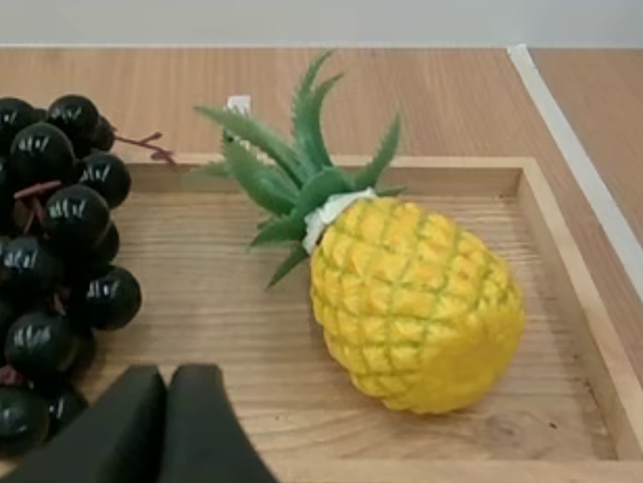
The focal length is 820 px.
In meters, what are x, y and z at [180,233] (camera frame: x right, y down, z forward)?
(-0.058, -0.004, 0.329)

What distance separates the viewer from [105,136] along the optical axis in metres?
0.326

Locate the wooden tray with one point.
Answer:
(241, 394)

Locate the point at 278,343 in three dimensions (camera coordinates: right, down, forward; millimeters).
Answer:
(-15, 35, 286)

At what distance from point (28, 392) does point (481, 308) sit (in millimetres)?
128

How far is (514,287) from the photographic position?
24.6 centimetres

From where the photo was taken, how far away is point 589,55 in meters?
0.484

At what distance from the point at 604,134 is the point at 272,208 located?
0.689 ft

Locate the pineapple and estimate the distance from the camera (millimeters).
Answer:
[414, 306], 230 millimeters

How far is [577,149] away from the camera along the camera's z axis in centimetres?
40.5

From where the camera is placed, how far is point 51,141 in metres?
0.269

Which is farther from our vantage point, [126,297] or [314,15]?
[314,15]

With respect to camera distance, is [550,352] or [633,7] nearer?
[550,352]

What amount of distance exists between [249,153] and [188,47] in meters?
0.209

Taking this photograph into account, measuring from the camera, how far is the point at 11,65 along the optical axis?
44.9cm

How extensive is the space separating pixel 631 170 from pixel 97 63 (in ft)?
0.952

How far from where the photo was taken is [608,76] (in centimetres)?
46.4

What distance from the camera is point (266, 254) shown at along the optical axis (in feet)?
1.056

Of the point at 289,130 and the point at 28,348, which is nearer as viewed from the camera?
the point at 28,348
